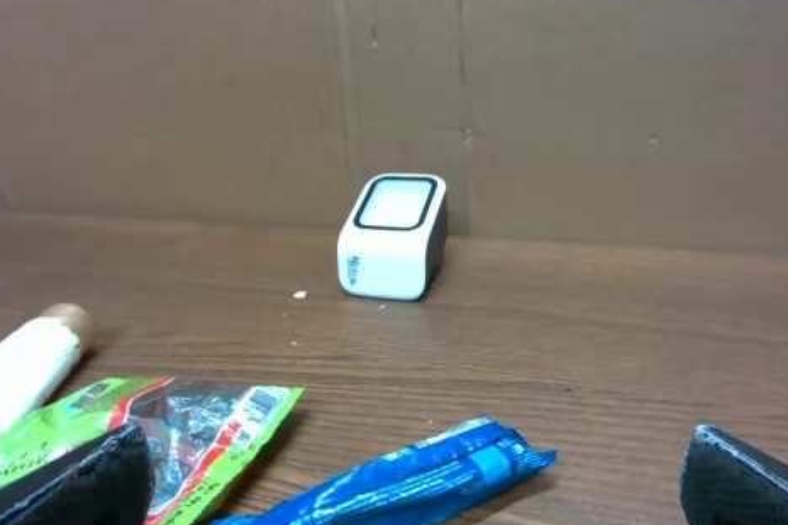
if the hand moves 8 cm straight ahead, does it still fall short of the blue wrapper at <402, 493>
Yep.
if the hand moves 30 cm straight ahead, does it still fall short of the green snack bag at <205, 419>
Nope.
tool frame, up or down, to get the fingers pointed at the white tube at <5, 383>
In the gripper's own frame, pointing straight at the white tube at <5, 383> requires the gripper to move down.
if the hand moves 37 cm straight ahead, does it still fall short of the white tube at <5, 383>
Nope.
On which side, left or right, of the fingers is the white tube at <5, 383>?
From what I can see, left.
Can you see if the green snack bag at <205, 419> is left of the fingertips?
Yep.
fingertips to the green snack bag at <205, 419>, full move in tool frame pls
You'd move 13.4 cm to the left, 17.0 cm down and 20.2 cm forward.
